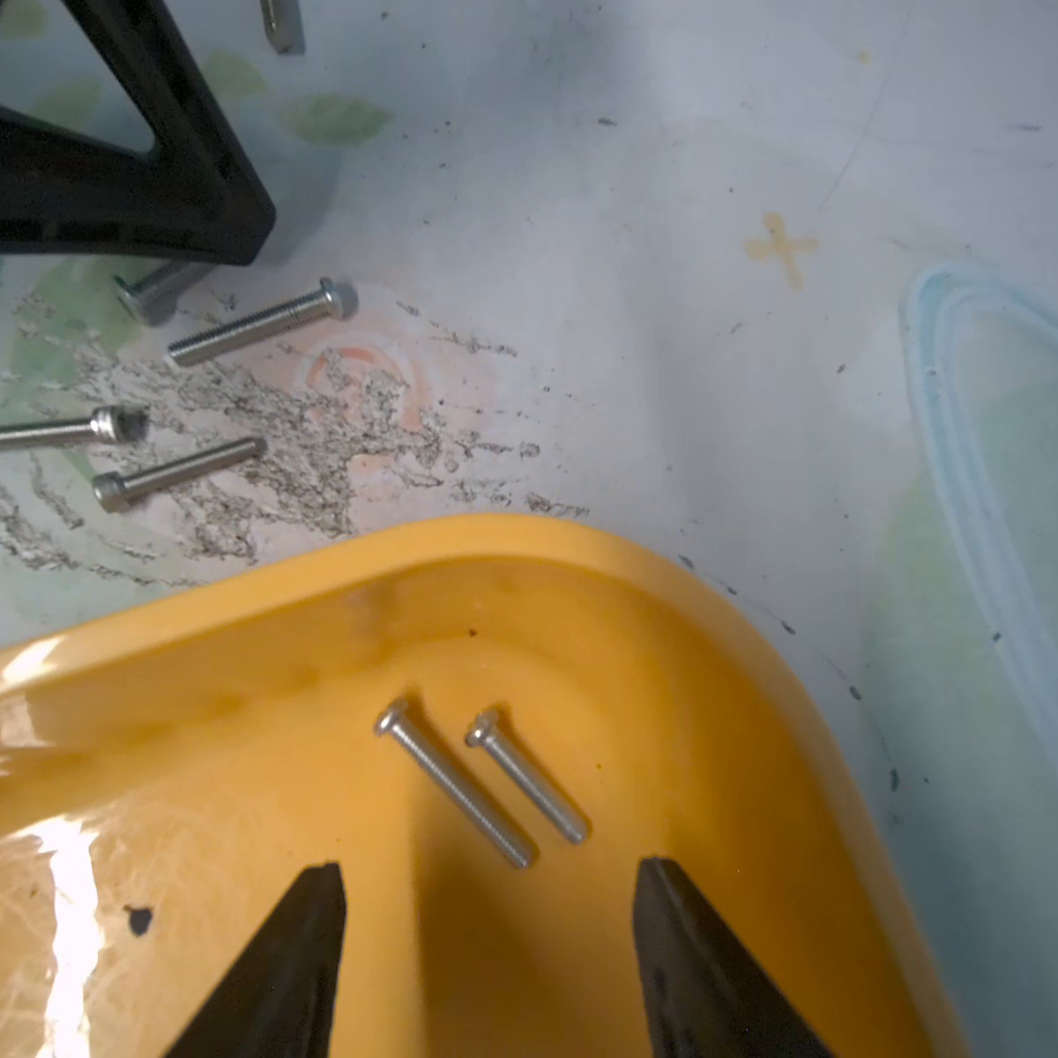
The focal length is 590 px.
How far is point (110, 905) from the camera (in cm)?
12.1
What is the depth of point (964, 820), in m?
0.151
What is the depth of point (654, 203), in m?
0.181
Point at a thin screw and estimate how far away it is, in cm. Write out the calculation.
Location: (397, 725)
Endpoints: (385, 710), (522, 868)
Apparent size = sqrt((522 - 385)^2 + (868 - 710)^2) = 209 px
True size: about 4.5 cm
Distance from the camera = focal length * true size / apparent size = 590 * 4.5 / 209 = 12.7 cm
